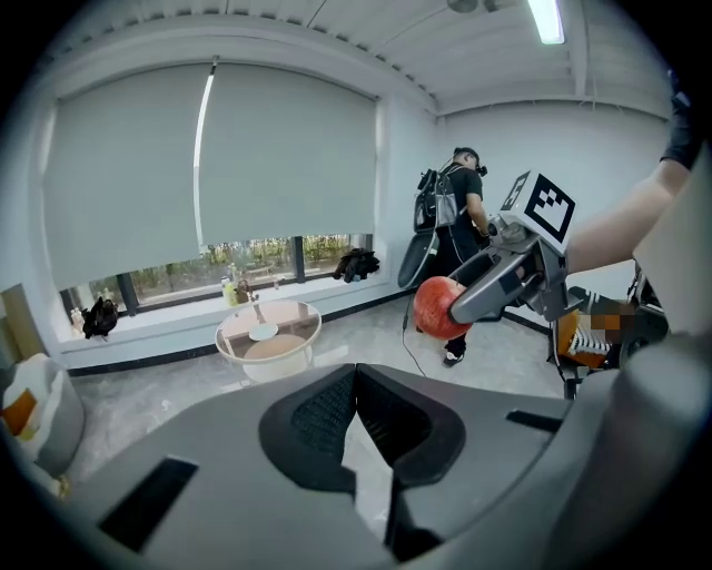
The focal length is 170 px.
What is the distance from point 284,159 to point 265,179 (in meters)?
0.29

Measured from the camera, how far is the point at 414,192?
2239 millimetres

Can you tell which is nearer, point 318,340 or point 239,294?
point 239,294

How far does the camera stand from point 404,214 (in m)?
2.25

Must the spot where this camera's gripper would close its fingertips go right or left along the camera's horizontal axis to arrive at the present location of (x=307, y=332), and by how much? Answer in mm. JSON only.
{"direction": "left", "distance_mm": 301}

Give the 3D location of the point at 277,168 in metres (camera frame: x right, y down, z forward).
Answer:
(-0.786, -1.146, 1.389)

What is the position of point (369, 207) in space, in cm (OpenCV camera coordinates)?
(18.0, -104.8, 218.5)

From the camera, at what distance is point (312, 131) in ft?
4.68

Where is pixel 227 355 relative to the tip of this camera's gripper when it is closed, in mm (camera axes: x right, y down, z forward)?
(-693, 329, 613)

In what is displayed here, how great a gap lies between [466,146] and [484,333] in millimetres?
2891

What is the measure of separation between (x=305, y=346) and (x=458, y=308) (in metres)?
0.86

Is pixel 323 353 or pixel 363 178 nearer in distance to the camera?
pixel 323 353

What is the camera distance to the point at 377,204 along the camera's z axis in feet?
7.19

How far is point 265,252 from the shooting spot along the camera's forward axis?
5.828 ft

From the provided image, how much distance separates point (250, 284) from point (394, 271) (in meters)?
1.93

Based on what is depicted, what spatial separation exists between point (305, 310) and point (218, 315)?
34.01 inches

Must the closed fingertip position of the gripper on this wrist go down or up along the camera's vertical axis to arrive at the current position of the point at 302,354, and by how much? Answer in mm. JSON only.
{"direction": "down", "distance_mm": 358}

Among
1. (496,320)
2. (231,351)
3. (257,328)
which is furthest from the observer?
(496,320)

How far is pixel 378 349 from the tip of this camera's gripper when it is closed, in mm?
1629

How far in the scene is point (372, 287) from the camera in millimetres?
2306

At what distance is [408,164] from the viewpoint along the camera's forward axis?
201.8cm

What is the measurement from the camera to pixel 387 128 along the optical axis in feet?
5.58

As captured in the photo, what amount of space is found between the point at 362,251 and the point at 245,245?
1.45 metres

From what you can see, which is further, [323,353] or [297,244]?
[297,244]

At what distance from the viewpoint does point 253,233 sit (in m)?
1.46

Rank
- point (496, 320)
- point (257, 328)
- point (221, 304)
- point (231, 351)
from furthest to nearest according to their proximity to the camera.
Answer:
point (496, 320)
point (221, 304)
point (257, 328)
point (231, 351)

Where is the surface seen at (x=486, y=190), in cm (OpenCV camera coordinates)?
(200.1, -143.3, 201.3)
